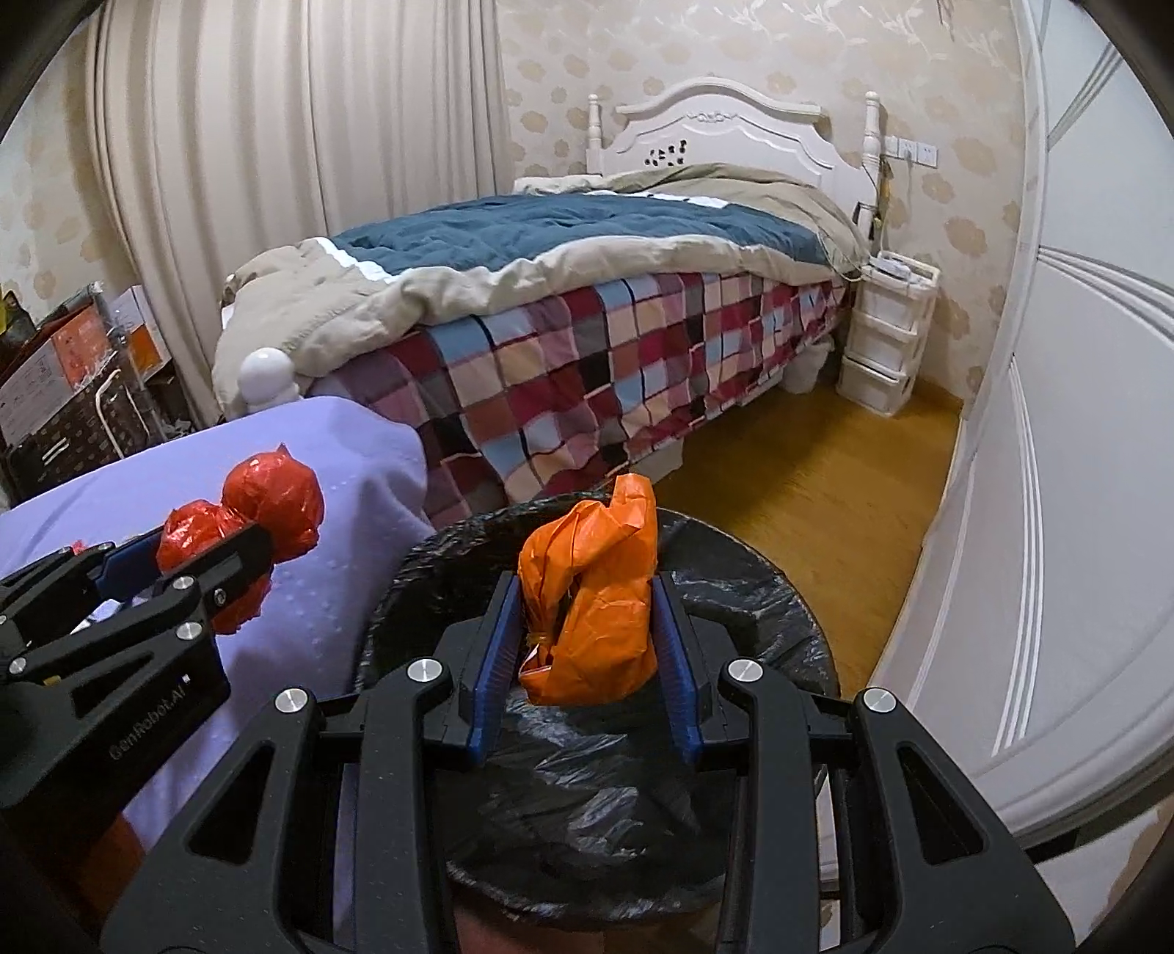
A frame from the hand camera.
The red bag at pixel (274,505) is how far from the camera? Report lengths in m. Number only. 0.135
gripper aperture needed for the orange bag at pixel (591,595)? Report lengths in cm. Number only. 3.3
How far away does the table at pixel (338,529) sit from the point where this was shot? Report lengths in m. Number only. 0.235
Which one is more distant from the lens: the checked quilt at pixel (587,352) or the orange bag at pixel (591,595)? checked quilt
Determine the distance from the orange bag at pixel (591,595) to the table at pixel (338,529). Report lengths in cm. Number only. 19.2
